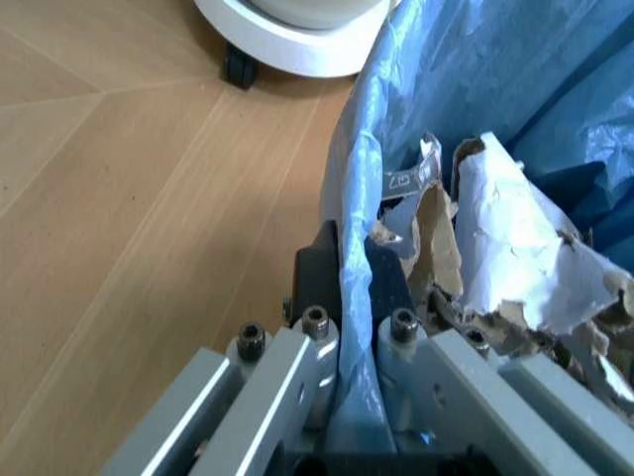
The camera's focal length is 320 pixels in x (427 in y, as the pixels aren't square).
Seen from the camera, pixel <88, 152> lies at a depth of 0.440 metres.
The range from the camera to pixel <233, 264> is 0.431 metres.
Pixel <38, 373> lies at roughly 0.339 metres from the camera.
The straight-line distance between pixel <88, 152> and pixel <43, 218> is 0.087 metres.
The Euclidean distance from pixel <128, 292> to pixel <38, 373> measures 0.103 metres.
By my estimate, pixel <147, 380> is 0.361 metres from the camera.
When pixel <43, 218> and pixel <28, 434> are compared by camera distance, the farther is pixel <43, 218>.
